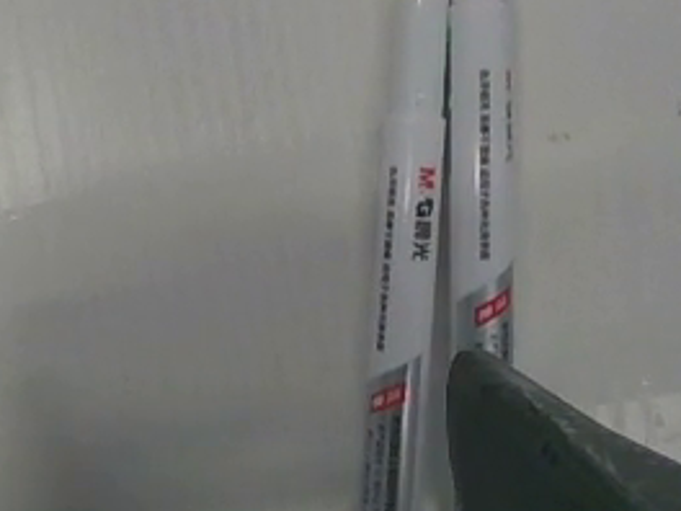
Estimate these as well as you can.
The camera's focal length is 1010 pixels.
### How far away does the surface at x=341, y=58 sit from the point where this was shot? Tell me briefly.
The depth of the surface at x=341, y=58 is 0.168 meters.

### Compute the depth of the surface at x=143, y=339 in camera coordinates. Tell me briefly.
The surface at x=143, y=339 appears at a camera distance of 0.172 meters.

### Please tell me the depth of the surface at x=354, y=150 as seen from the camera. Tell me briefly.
The depth of the surface at x=354, y=150 is 0.170 meters.

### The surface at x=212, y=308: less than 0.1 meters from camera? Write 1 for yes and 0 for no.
0

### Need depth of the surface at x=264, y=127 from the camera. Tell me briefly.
The depth of the surface at x=264, y=127 is 0.168 meters.

